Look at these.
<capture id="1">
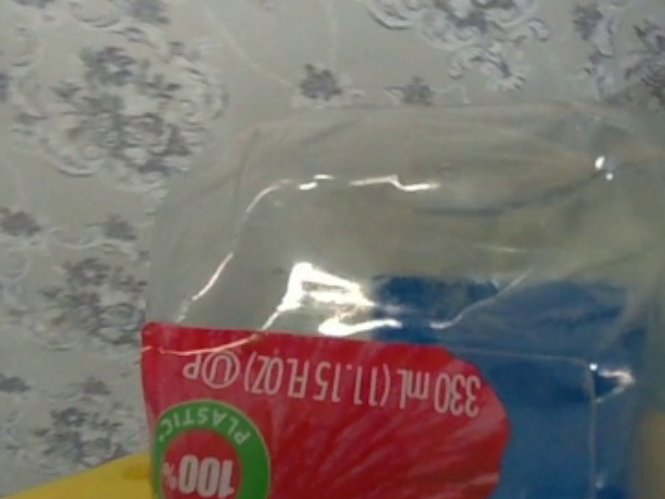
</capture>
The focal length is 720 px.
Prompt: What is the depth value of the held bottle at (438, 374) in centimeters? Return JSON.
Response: {"value_cm": 5.9}

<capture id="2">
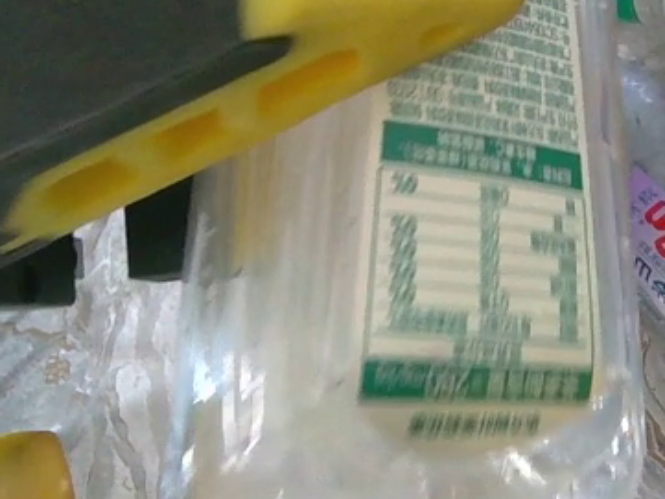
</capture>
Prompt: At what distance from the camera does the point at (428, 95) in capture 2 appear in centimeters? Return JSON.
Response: {"value_cm": 8.0}

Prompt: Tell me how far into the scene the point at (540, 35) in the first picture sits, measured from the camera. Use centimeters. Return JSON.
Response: {"value_cm": 22.2}

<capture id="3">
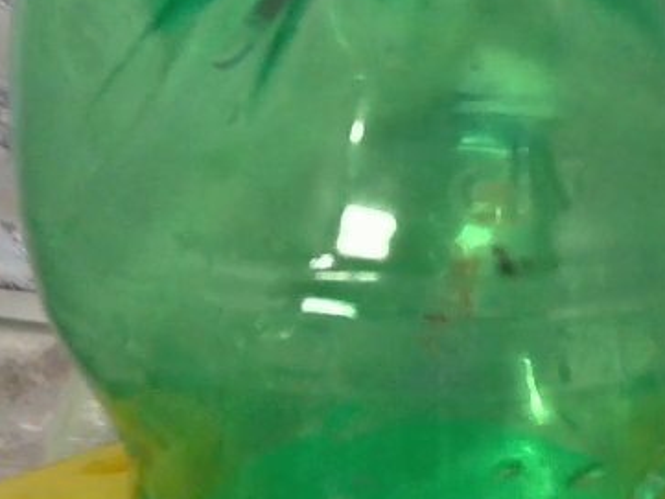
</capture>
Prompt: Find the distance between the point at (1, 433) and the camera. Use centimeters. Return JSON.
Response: {"value_cm": 45.8}

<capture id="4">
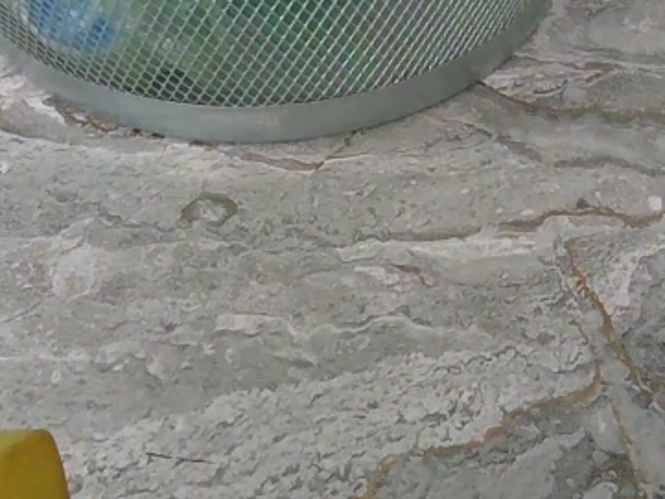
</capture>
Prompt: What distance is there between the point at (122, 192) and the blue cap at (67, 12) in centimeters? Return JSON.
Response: {"value_cm": 4.9}

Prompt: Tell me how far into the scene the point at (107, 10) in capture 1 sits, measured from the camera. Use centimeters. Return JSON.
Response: {"value_cm": 21.0}

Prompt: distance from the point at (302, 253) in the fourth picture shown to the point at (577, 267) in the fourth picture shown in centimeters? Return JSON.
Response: {"value_cm": 7.2}

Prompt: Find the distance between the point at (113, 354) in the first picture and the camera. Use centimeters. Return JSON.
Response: {"value_cm": 30.6}

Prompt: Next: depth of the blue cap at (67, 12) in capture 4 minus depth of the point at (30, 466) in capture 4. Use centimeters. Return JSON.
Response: {"value_cm": 9.8}

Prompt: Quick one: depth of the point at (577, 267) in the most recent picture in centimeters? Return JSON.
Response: {"value_cm": 18.3}

